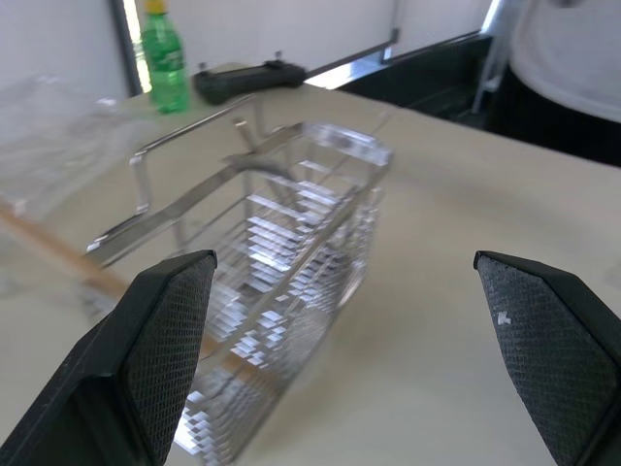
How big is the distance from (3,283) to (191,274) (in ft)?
1.149

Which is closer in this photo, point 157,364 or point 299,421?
point 157,364

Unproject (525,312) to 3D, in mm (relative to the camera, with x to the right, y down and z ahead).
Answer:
(45, 17, 80)

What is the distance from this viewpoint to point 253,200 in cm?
28.1

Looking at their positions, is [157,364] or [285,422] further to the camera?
[285,422]

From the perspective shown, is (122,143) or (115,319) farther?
(122,143)

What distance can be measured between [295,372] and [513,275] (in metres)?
0.231

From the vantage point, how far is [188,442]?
0.771 ft

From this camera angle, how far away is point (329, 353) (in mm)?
302

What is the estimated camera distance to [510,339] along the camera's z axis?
8.7 centimetres

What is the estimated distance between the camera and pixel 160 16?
1.793 ft

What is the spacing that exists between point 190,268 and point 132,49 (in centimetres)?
92.8

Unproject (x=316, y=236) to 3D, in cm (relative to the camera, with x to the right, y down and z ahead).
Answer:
(0.3, 0.2, 20.8)

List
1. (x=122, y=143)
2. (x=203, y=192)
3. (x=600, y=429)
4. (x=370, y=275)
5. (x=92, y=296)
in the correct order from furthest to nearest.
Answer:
(x=122, y=143) > (x=370, y=275) > (x=203, y=192) > (x=92, y=296) > (x=600, y=429)

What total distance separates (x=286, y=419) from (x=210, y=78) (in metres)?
0.574

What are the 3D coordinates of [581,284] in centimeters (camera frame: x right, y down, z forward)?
(5.2, 1.0, 7.3)

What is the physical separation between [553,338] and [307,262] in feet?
0.445

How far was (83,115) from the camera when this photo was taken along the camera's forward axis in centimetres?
54.7

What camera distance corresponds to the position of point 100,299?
17.2 centimetres

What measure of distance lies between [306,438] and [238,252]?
0.158 meters

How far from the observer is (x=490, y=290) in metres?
0.096

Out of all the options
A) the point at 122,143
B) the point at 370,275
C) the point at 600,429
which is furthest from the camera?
the point at 122,143

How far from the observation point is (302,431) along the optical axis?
0.840 feet
